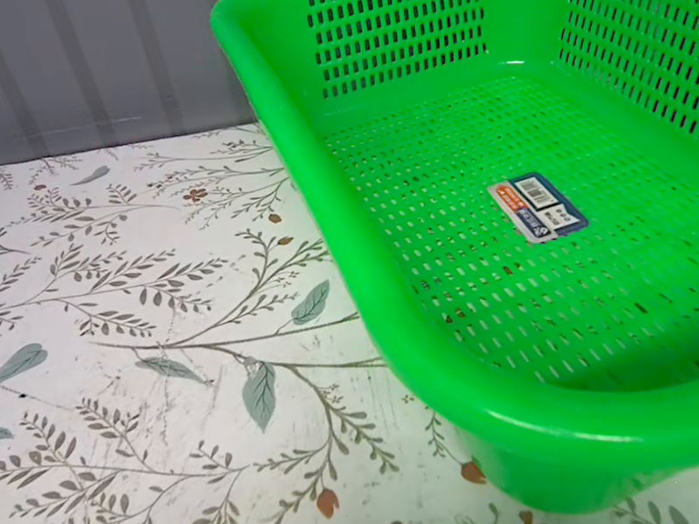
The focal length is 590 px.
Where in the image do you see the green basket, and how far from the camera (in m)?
[688, 407], 0.122 m

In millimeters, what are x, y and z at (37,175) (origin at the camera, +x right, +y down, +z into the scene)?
(-229, -60, 440)

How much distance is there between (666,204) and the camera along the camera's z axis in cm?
31.2

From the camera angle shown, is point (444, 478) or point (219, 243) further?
point (219, 243)

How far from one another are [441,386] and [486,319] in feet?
0.47

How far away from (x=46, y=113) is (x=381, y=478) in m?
0.40

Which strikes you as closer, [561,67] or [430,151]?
[430,151]

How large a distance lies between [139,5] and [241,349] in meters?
0.28

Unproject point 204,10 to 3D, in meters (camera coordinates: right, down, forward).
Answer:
(-0.108, -0.177, 0.441)

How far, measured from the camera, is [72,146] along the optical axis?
0.49 meters

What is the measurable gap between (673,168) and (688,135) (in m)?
0.02

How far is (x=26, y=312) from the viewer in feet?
1.07

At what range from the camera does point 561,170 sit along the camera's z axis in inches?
13.65

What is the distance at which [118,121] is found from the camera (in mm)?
485

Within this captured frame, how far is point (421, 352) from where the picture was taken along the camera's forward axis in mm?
142

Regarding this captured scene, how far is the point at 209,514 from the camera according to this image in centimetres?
22.7

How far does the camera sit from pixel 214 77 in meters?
0.47

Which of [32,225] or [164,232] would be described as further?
[32,225]
